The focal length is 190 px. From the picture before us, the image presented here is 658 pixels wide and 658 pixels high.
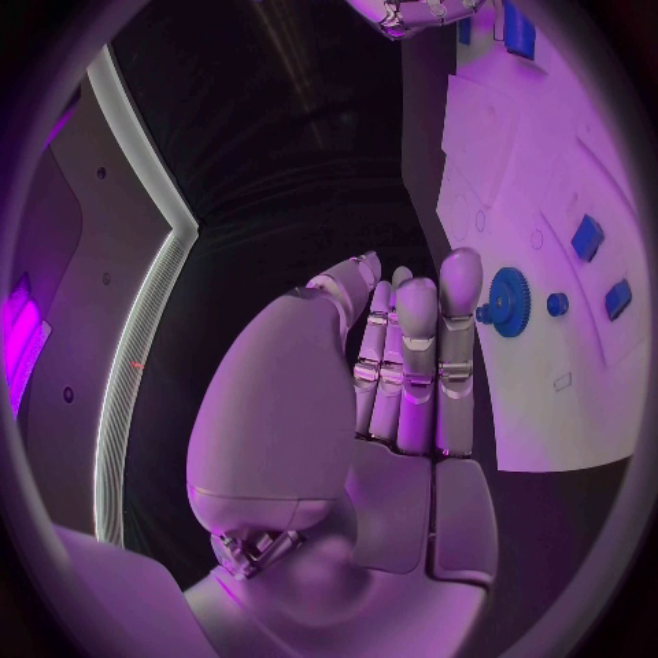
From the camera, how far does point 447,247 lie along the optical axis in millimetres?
294

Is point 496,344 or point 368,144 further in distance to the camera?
point 368,144

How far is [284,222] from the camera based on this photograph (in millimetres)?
1041

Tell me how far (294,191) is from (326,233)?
1.435 feet

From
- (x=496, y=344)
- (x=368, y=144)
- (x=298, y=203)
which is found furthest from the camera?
(x=298, y=203)

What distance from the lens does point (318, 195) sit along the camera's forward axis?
1.048 meters

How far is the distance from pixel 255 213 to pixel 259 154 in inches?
13.14

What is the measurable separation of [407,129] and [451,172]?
12.26 inches

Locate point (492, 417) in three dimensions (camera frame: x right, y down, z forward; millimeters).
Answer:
(217, 95, 184)

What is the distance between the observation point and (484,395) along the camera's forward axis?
208mm

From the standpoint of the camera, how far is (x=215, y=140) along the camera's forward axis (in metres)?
0.888

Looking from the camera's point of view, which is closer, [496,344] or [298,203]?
[496,344]

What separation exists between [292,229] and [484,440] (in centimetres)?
109.5

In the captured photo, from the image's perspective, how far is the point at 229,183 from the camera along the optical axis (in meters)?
1.115

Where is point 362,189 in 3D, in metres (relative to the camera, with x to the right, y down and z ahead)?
(0.184, -0.673, 0.988)

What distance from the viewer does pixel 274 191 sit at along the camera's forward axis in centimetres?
114.0

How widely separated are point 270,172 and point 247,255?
1.679 feet

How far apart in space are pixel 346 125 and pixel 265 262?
78.9 cm

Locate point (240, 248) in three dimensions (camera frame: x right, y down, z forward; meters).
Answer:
(-0.578, -0.412, 1.056)

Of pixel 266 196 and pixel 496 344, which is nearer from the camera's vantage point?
pixel 496 344

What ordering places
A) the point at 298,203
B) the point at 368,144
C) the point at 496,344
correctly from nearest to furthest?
1. the point at 496,344
2. the point at 368,144
3. the point at 298,203

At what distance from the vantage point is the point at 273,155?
97.8cm

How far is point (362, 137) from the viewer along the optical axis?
33.34 inches
